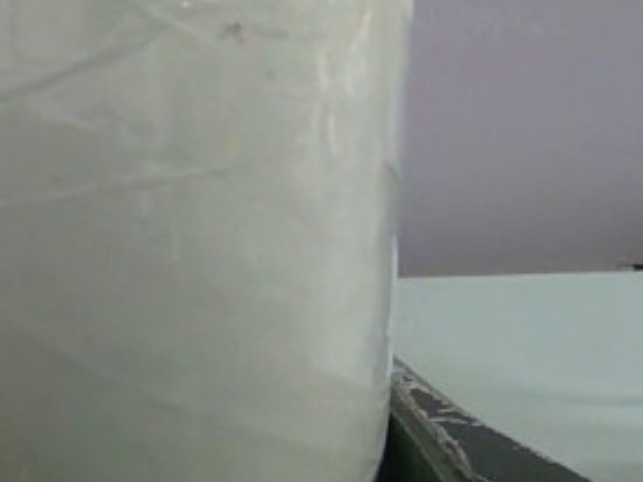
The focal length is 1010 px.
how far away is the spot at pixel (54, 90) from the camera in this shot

around 77 mm

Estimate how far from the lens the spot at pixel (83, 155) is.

around 79 mm

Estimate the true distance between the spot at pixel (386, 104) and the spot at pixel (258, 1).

around 18 mm

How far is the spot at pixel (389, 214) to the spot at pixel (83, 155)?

around 32 mm

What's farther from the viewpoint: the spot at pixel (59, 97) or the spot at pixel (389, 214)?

the spot at pixel (389, 214)

